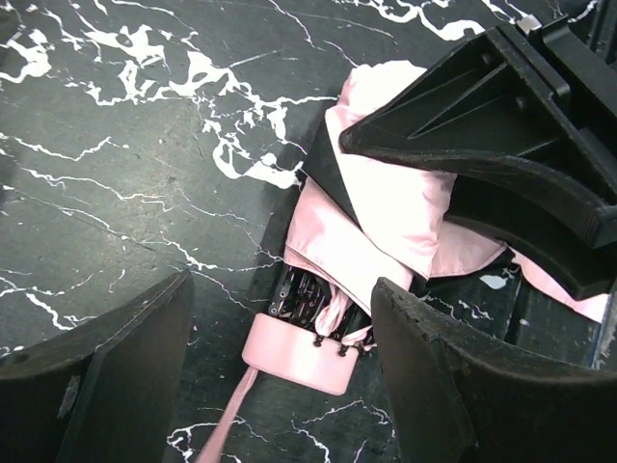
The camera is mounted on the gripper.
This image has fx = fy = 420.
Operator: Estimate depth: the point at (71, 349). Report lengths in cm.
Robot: That's 7.9 cm.
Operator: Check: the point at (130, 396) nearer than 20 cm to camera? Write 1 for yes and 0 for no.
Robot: 1
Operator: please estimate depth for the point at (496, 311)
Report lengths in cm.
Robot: The depth is 27.5 cm.
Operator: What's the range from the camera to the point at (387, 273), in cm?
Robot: Close to 18.7 cm.
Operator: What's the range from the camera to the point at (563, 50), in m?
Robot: 0.166 m or so.
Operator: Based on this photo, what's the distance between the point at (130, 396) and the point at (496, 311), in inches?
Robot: I'd say 9.6 in.
